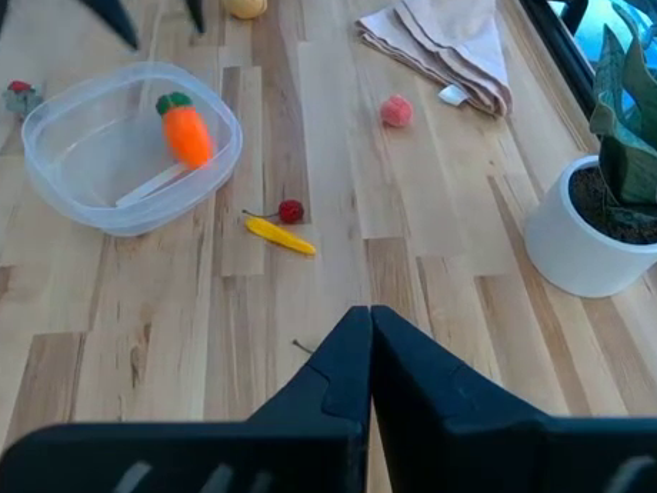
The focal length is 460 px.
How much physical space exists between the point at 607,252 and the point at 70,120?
0.50 m

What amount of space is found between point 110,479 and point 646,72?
28.8 centimetres

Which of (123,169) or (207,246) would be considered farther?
(123,169)

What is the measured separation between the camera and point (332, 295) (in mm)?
375

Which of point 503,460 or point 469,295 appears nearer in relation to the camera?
point 503,460

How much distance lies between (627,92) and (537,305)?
18.1cm

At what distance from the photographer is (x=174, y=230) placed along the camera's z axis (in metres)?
0.40

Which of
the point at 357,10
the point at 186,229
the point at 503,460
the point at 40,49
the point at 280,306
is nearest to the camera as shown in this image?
the point at 503,460

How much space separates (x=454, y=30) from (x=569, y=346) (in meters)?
0.40

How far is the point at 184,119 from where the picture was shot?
410mm

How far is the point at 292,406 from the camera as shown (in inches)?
2.42

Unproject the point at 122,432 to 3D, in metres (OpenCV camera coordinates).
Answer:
(-0.016, 0.014, 0.035)

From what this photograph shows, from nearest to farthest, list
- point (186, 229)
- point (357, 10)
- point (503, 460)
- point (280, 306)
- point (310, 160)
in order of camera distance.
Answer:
1. point (503, 460)
2. point (280, 306)
3. point (186, 229)
4. point (310, 160)
5. point (357, 10)

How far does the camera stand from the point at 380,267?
15.37 inches

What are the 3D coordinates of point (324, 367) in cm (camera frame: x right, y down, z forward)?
(-0.1, 1.9, 7.3)

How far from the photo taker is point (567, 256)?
1.186 feet

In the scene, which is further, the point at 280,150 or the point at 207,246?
the point at 280,150

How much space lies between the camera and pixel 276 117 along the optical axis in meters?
0.48

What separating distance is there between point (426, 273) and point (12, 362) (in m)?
0.32

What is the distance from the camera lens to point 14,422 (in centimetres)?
31.1

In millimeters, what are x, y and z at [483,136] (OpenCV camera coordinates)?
(162, -115, 485)

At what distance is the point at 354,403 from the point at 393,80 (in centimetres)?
51.4

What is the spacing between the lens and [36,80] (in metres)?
0.50
